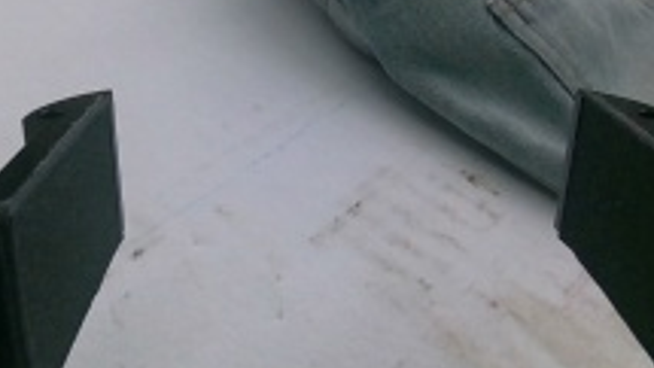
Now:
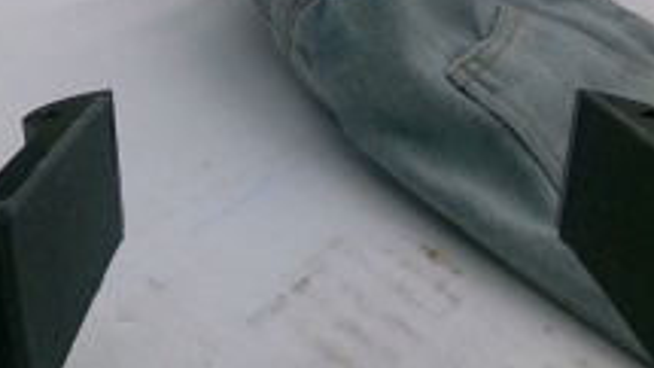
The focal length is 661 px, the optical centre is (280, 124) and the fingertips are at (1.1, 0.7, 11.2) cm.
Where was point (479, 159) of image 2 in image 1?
[512, 90]
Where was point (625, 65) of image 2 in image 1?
[647, 3]
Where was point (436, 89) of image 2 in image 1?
[470, 24]
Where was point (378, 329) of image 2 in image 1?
[428, 244]
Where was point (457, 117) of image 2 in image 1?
[491, 50]
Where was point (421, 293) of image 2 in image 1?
[464, 212]
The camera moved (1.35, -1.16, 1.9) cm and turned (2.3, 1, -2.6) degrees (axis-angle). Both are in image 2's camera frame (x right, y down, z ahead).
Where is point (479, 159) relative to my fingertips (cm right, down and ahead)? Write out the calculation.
Same point in image 1: (512, 90)
Lens distortion: small
Corrected for the turn = (512, 90) rotated by (-2.3, -1, 2.6) degrees = (500, 127)
Disparity in y = 127 - 159 = -32 px
Pixels from centre = 127 - 124 = 3 px
Depth = (focal length · move down - pixels from centre · move ahead) / disparity = (661 · (-1.16) - 3 · 1.9) / (-32) = (-766.76 - 5.7) / (-32) = -772.46 / (-32) = 24.1 cm
Right of the camera = (x - centre x) · depth / focal length = (479 - 280) · 24.1 / 661 = 7.3 cm
Down from the camera = (y - centre y) · depth / focal length = (159 - 124) · 24.1 / 661 = 1.3 cm
Offset = (right, down, depth) - fingertips = (7.3, 1.3, 24.1) - (1.1, 0.7, 11.2) = (6.2, 0.6, 12.9) cm
Would closing now pinch that exact spot? no
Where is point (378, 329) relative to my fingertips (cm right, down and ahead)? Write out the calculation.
Same point in image 1: (428, 244)
Lens distortion: small
Corrected for the turn = (428, 244) rotated by (-2.3, -1, 2.6) degrees = (411, 278)
Disparity in y = 278 - 329 = -51 px
Pixels from centre = 278 - 124 = 154 px
Depth = (focal length · move down - pixels from centre · move ahead) / disparity = (661 · (-1.16) - 154 · 1.9) / (-51) = (-766.76 - 292.6) / (-51) = -1059.36 / (-51) = 20.8 cm
Right of the camera = (x - centre x) · depth / focal length = (378 - 280) · 20.8 / 661 = 3.1 cm
Down from the camera = (y - centre y) · depth / focal length = (329 - 124) · 20.8 / 661 = 6.5 cm
Offset = (right, down, depth) - fingertips = (3.1, 6.5, 20.8) - (1.1, 0.7, 11.2) = (2.0, 5.8, 9.6) cm
Would closing now pinch that exact spot? no
